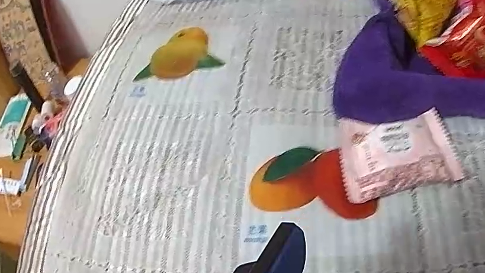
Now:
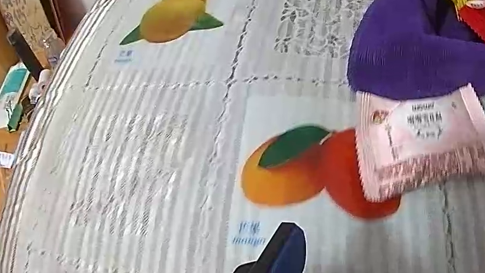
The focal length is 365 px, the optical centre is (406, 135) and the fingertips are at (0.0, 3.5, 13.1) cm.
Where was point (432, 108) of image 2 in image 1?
[401, 129]
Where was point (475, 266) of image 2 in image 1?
[441, 254]
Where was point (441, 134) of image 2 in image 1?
[408, 149]
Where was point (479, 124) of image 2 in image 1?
[440, 141]
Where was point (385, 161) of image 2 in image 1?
[364, 172]
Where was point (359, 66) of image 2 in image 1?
[341, 97]
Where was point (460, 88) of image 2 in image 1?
[424, 112]
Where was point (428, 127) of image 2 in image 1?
[398, 144]
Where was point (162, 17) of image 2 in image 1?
[170, 57]
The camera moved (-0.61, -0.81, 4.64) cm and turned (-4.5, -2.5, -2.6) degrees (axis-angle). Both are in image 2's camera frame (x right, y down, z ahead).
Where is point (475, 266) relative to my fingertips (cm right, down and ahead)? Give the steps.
Match in image 1: (441, 254)
Lens distortion: small
Corrected for the turn = (441, 254) rotated by (4.5, 2.5, 2.6) degrees = (451, 225)
Shift in y = 225 - 266 = -41 px
Pixels from centre = 225 - 135 = 90 px
Depth = (focal length * move down - pixels from centre * move ahead) / shift = (365 * (-0.81) - 90 * 4.64) / (-41) = (-295.65 - 417.6) / (-41) = -713.25 / (-41) = 17.4 cm
Right of the camera: about 3.5 cm
Down from the camera: about 6.7 cm
From the fingertips = (right, down, depth) - fingertips = (3.5, 6.7, 17.4) - (0.0, 3.5, 13.1) = (3.5, 3.2, 4.3) cm
Is that point where the fingertips would close? no
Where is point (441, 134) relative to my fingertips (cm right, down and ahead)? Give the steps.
Match in image 1: (408, 149)
Lens distortion: small
Corrected for the turn = (408, 149) rotated by (4.5, 2.5, 2.6) degrees = (424, 121)
Shift in x = 424 - 441 = -17 px
Pixels from centre = 424 - 406 = 18 px
Depth = (focal length * move right - pixels from centre * move ahead) / shift = (365 * (-0.61) - 18 * 4.64) / (-17) = (-222.65 - 83.52) / (-17) = -306.17 / (-17) = 18.0 cm
Right of the camera = (x - centre x) * depth / focal length = (441 - 406) * 18.0 / 365 = 1.7 cm
Down from the camera = (y - centre y) * depth / focal length = (134 - 135) * 18.0 / 365 = 0.0 cm
From the fingertips = (right, down, depth) - fingertips = (1.7, 0.0, 18.0) - (0.0, 3.5, 13.1) = (1.7, -3.5, 4.9) cm
Is that point where the fingertips would close? no
